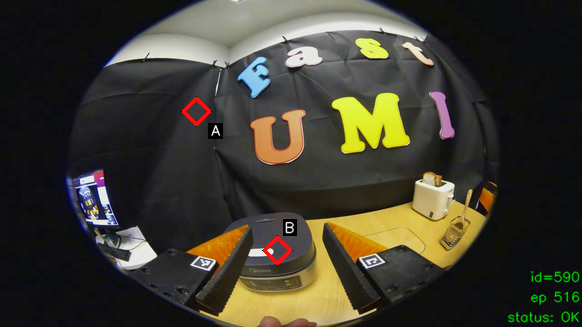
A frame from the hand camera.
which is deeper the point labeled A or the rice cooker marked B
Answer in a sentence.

The point labeled A is the farther one.

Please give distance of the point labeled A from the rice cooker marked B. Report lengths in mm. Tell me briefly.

Looks like 974mm.

